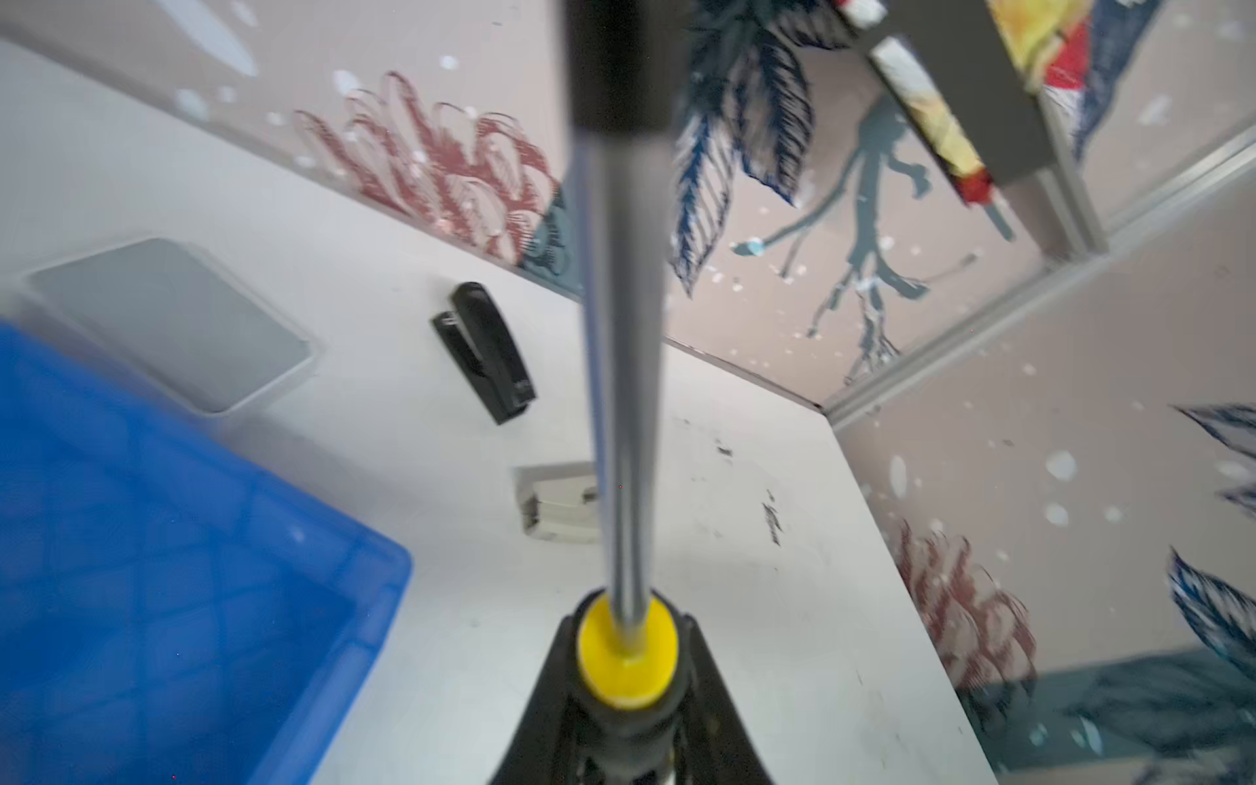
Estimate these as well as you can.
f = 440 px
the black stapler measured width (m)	0.050
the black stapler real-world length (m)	0.102
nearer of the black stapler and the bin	bin
